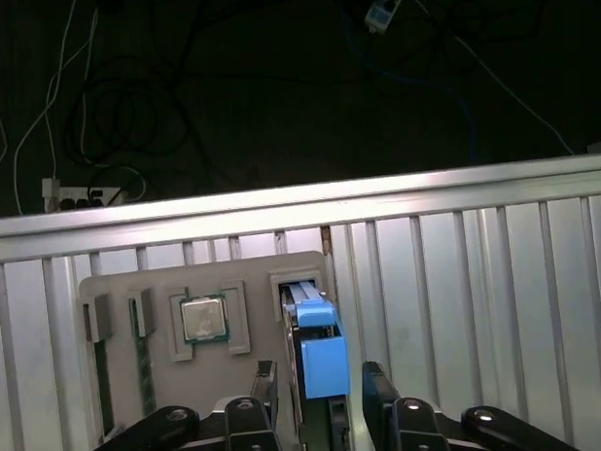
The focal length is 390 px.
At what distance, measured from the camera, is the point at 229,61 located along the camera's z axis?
3.776ft

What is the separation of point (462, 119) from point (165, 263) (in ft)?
3.67

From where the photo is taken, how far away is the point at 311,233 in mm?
335

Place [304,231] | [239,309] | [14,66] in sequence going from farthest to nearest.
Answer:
1. [14,66]
2. [304,231]
3. [239,309]

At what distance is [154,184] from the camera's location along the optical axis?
3.746ft

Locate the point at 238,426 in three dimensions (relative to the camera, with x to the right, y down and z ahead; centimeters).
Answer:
(-1.6, 5.0, 9.5)

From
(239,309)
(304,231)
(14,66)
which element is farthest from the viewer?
(14,66)

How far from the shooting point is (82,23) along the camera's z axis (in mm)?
1145

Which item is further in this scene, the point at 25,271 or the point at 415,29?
the point at 415,29

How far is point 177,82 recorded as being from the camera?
3.762 ft

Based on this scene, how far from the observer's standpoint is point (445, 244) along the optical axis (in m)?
0.34

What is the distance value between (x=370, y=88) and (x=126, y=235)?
3.324 feet

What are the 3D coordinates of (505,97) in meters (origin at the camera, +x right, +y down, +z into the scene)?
(0.639, -0.399, 1.197)

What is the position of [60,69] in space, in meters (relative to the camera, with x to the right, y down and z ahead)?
(-0.721, -0.470, 1.144)

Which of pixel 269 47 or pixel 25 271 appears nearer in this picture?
pixel 25 271

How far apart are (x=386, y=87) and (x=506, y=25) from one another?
0.43m

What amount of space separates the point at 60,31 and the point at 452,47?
119.3cm

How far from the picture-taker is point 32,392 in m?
0.32

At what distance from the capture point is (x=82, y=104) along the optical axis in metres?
1.14

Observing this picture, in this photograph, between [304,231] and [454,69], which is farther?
[454,69]

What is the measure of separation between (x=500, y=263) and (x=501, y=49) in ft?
3.70

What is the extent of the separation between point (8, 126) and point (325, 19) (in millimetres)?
1007

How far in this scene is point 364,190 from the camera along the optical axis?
13.24 inches
